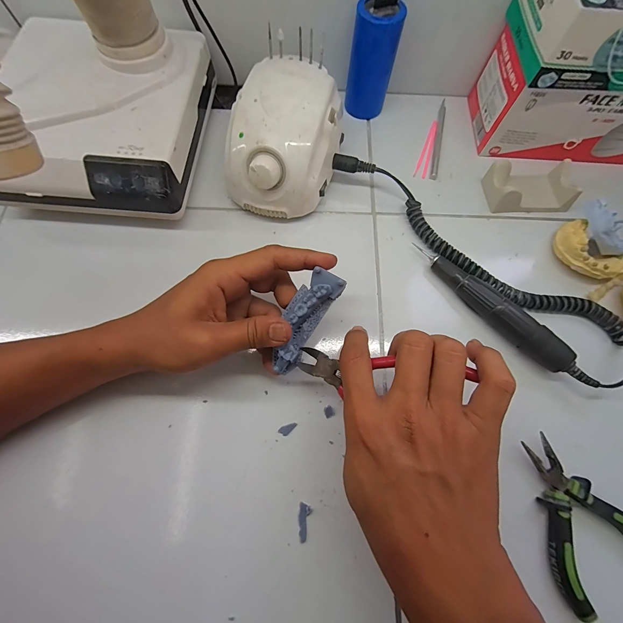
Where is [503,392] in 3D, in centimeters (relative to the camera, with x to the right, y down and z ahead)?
(11.4, 4.8, 17.9)

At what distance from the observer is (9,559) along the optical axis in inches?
10.21

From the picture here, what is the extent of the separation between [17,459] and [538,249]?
21.02 inches

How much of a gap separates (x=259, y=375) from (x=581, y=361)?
308 millimetres

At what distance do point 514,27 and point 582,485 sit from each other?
42.4 cm

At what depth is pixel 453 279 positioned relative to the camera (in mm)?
296

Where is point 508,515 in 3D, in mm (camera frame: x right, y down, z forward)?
(166, 171, 255)

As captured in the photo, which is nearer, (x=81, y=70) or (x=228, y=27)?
(x=81, y=70)

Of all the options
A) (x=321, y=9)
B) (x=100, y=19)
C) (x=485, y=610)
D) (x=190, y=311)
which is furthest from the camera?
(x=321, y=9)

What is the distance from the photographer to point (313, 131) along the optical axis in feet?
0.92

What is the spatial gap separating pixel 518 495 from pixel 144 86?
508mm

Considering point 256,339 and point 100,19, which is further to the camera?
point 100,19

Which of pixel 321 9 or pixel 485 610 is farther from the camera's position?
pixel 321 9

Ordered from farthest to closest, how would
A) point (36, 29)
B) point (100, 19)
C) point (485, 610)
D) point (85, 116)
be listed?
point (36, 29)
point (85, 116)
point (100, 19)
point (485, 610)

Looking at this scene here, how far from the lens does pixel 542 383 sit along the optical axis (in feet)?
0.92

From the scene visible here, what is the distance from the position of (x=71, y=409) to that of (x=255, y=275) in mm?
197

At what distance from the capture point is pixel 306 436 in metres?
0.26

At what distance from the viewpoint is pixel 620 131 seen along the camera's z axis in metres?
0.33

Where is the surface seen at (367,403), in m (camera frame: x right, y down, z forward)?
(0.037, 0.060, 0.198)

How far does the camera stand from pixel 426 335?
202 millimetres

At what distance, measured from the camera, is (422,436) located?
17.7 centimetres

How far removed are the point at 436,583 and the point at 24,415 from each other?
11.77 inches

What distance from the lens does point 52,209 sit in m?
0.30
